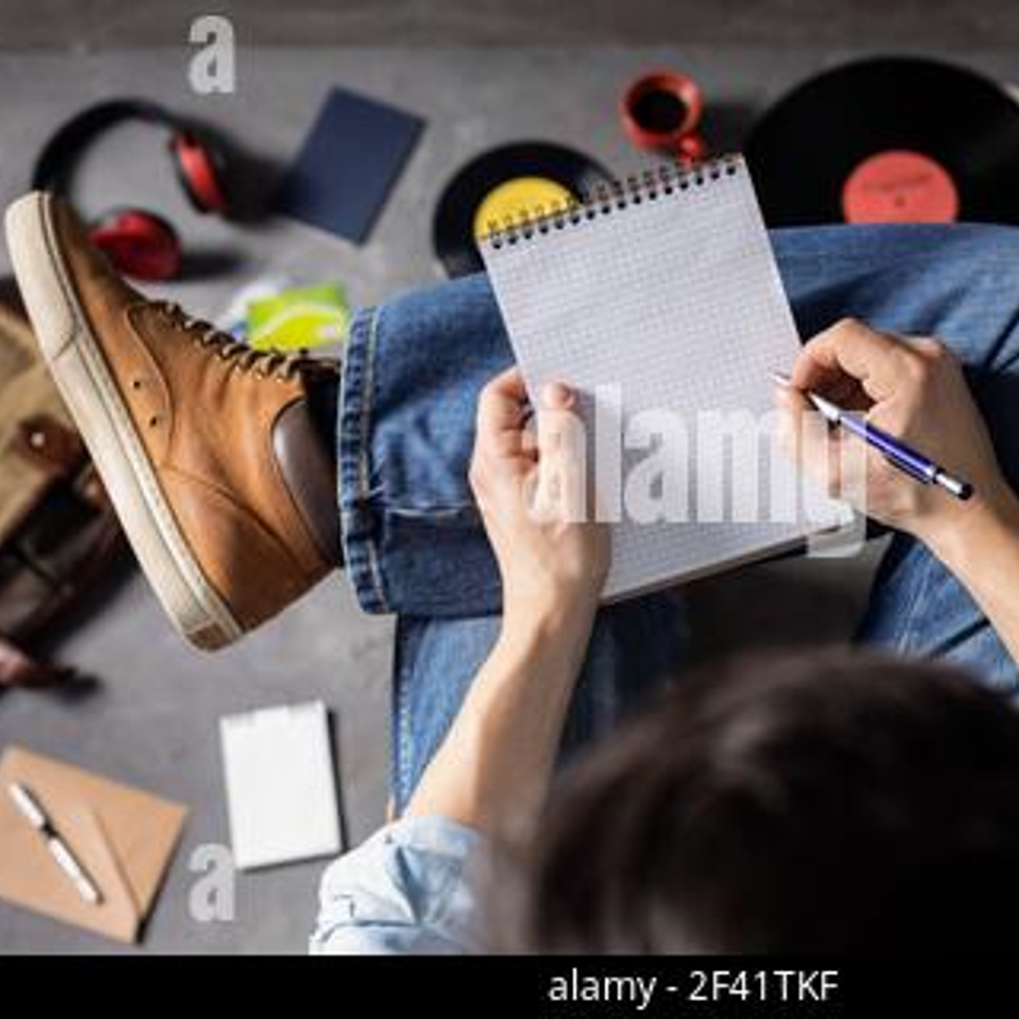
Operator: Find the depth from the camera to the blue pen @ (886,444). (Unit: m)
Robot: approx. 1.310 m
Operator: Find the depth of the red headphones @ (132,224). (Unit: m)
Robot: approx. 1.746 m
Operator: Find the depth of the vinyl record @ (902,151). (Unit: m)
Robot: approx. 1.751 m
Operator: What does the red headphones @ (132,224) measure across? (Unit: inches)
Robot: approx. 6.1 in
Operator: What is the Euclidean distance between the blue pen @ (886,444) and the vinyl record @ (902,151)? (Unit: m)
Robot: approx. 0.516 m
